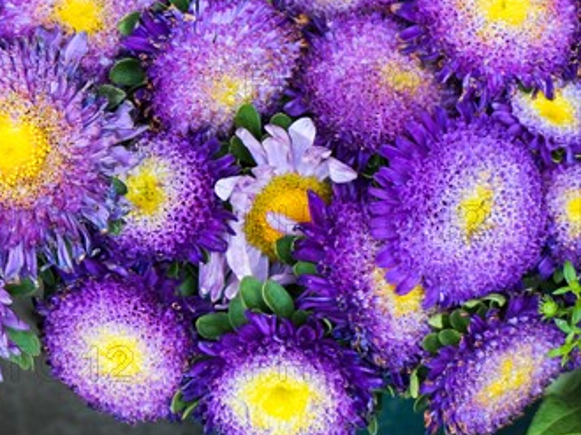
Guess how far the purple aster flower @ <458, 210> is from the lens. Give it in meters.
approx. 0.545 m
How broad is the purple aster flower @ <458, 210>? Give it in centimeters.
approx. 4.9 cm
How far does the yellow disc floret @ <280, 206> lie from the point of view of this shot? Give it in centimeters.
approx. 56.7 cm
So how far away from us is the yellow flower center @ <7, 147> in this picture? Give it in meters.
approx. 0.532 m
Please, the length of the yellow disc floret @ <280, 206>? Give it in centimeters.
approx. 2.6 cm
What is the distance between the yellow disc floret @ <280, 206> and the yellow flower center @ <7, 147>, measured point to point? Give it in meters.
approx. 0.083 m
